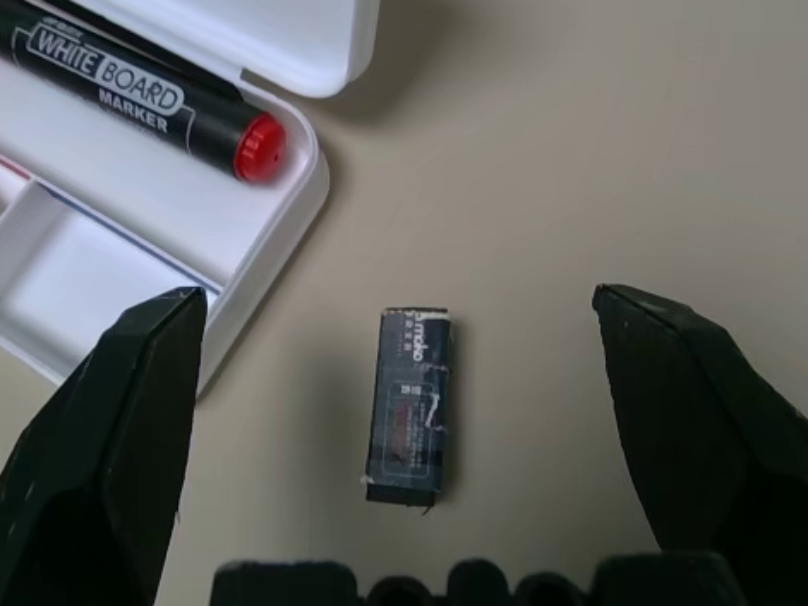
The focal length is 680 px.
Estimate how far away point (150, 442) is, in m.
0.09
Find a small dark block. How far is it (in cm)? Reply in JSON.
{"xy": [409, 407], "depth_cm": 14.4}
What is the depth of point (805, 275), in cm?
15.9
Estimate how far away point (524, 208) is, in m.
0.17
